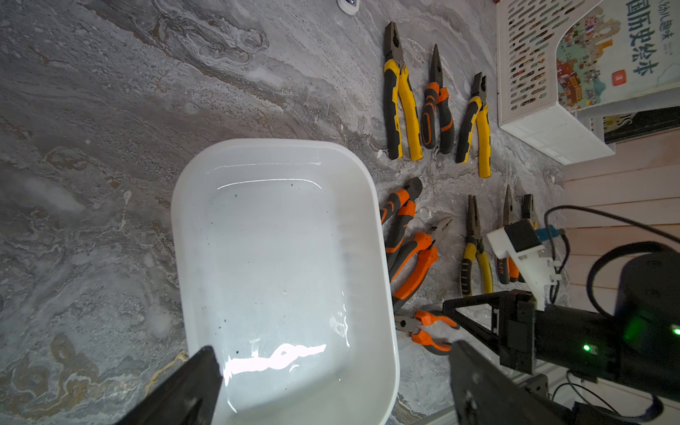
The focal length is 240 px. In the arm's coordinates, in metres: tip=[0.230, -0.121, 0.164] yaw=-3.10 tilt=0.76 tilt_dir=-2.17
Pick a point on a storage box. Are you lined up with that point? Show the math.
Storage box: pixel (279, 235)
Where the gripper would land if lowered vertically: (256, 292)
Gap right in the image ~ 0.020 m
Gap up in the image ~ 0.049 m
Image right, in the arm's axes = (cos(yaw), sin(yaw)) = (cos(-3.10), sin(-3.10)) = (-0.999, -0.042)
Image up, in the arm's axes = (-sin(yaw), cos(yaw)) = (0.042, -0.999)
Move = gap right * image right + gap up * image up = 0.020 * (-0.999, -0.042) + 0.049 * (0.042, -0.999) = (-0.018, -0.050) m
Target = tip + move = (0.230, -0.121) + (-0.018, -0.050) = (0.212, -0.171) m
Length of the move = sqrt((-0.018)**2 + (-0.050)**2) = 0.053 m
Lined up (within 0.02 m)? 0.053 >= 0.02, so no
